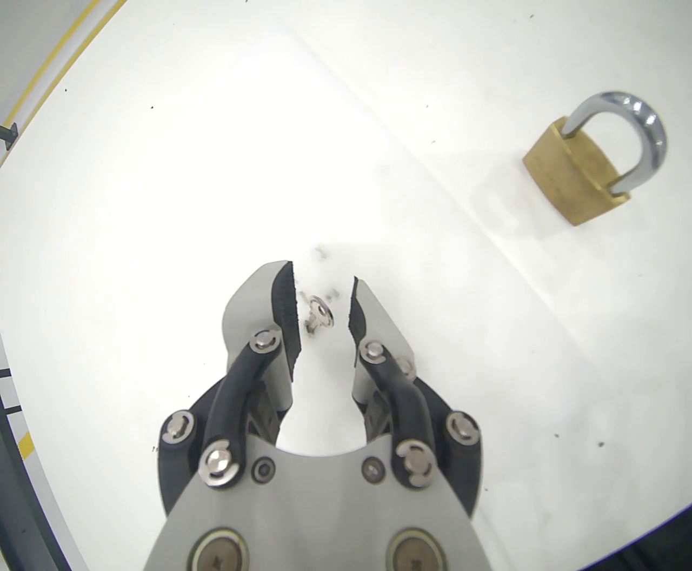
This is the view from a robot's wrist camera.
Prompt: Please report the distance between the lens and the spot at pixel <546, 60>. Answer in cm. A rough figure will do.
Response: about 13 cm

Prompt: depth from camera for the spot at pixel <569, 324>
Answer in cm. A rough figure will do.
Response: about 12 cm

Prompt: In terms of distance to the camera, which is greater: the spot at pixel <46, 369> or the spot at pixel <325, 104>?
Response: the spot at pixel <46, 369>

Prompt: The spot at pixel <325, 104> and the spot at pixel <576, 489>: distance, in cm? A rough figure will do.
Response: about 26 cm

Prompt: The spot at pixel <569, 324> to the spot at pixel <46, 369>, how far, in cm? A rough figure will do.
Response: about 41 cm

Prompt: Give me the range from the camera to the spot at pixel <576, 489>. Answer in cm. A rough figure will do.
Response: about 12 cm

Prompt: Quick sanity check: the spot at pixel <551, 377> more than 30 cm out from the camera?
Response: no

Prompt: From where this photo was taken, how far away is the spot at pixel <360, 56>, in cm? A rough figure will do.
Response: about 16 cm

